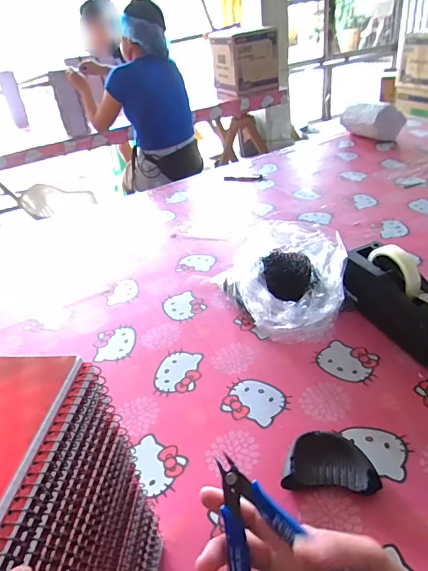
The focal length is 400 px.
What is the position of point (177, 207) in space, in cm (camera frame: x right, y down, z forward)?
(-10.6, -22.4, 114.4)

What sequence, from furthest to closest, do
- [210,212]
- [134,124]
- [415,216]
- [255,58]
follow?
[255,58] > [134,124] > [210,212] > [415,216]

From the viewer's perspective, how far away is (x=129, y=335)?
709 mm

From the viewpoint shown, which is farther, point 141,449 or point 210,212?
point 210,212

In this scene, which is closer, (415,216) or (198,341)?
(198,341)

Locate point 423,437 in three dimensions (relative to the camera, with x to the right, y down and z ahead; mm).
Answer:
(259, 188, 492)

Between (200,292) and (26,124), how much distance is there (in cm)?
205.3

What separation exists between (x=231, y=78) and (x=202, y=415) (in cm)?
202.1

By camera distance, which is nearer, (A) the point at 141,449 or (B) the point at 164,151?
(A) the point at 141,449

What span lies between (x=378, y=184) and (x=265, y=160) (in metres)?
0.408

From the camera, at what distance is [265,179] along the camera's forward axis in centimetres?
120.1

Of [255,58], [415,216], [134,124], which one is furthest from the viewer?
[255,58]

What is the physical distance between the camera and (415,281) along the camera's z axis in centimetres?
57.6

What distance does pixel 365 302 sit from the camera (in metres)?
0.652

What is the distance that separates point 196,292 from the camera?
783 millimetres

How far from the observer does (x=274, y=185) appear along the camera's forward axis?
114.8cm

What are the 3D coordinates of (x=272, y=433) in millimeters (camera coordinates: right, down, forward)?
(77, 194, 525)

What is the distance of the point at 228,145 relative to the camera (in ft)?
7.550

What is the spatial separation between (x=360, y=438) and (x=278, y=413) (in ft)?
0.352

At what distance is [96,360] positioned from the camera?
26.30 inches

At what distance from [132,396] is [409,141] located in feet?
3.938

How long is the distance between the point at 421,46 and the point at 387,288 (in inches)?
86.31

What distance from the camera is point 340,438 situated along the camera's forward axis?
0.479m
